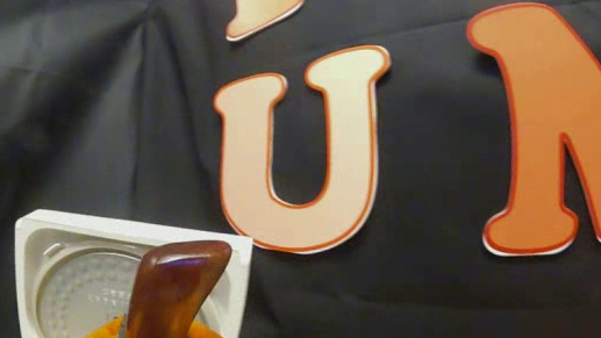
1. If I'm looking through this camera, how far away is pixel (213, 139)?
706 mm
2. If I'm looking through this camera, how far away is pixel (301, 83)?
582 mm
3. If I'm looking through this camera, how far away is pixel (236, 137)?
648 mm
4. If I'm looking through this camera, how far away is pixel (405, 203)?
465 mm
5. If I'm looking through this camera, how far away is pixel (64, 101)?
798 mm
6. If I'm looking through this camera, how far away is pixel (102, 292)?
296 mm
